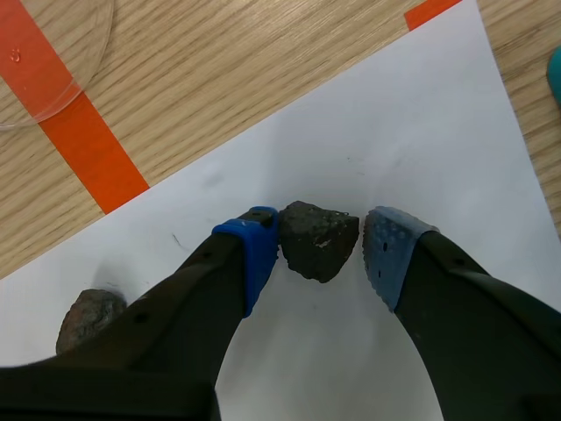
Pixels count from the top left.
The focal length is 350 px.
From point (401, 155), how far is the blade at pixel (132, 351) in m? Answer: I'd need a view that shows the blade, and this one doesn't.
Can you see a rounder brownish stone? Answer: yes
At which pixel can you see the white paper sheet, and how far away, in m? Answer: (422, 132), 0.109 metres
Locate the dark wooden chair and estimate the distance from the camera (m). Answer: This image doesn't seem to have a dark wooden chair in it.
